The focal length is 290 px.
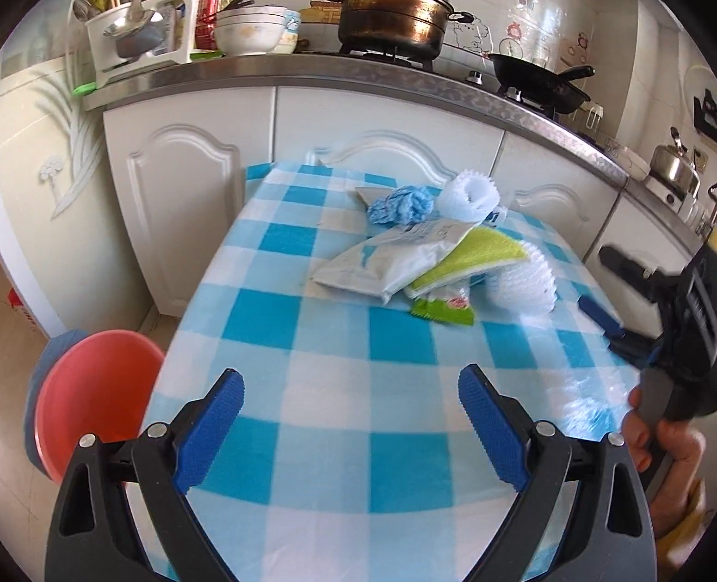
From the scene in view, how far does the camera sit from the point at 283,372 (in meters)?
0.186

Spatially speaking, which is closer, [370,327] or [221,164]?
[370,327]

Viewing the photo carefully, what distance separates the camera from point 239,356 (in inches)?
7.36

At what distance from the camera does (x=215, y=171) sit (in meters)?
0.457

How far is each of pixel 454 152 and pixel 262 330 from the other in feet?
1.478

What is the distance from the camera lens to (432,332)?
9.38 inches

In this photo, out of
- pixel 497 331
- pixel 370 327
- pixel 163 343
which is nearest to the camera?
pixel 370 327

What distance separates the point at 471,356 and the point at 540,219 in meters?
0.502

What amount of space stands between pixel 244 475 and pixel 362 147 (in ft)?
1.594

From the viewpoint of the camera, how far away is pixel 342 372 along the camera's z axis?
7.68 inches

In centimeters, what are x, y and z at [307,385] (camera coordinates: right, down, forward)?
(-3.4, 6.4, 18.3)

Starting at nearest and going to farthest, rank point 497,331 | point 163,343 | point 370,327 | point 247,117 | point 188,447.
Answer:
point 188,447, point 370,327, point 497,331, point 247,117, point 163,343

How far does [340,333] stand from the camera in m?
0.220

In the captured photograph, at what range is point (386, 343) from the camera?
222 millimetres

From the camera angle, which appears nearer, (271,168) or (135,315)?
(271,168)

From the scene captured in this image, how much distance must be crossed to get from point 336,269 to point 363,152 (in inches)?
12.24

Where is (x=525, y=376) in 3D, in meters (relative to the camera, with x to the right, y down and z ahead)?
(0.154, 0.078, 0.220)

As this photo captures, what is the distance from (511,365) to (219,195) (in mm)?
557

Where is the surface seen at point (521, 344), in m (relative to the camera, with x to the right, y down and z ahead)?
(0.164, 0.053, 0.247)

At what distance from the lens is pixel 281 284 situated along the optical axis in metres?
0.246

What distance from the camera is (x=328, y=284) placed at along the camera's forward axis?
0.242m

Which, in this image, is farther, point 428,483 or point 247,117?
point 247,117

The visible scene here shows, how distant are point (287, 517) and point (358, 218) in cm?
32.3
